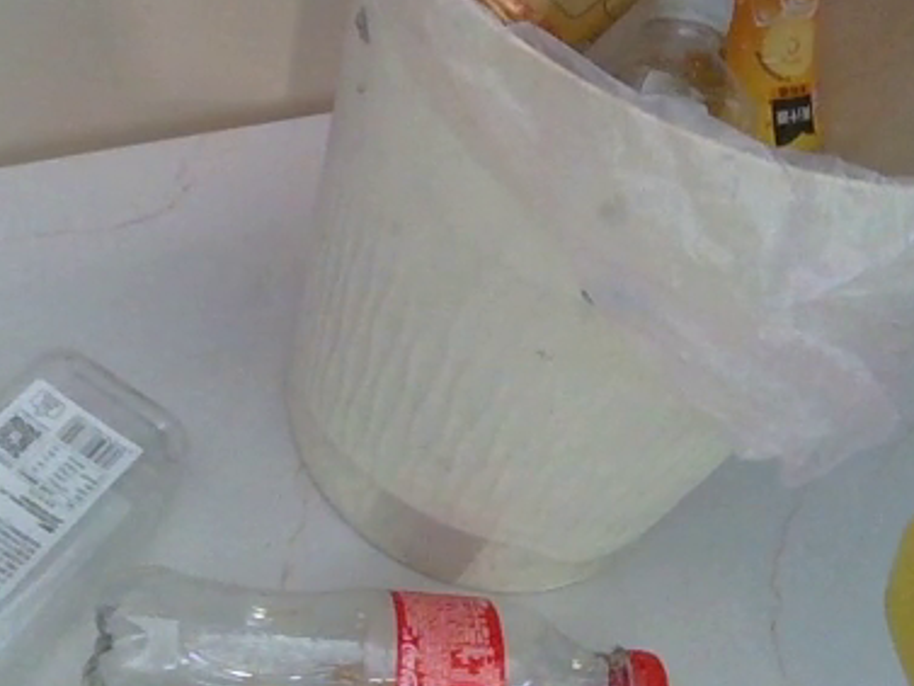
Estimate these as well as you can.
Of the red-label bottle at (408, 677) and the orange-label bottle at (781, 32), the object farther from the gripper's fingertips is the orange-label bottle.
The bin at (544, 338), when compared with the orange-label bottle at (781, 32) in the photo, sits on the left.
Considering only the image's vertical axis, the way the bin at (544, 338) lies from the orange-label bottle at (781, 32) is down.
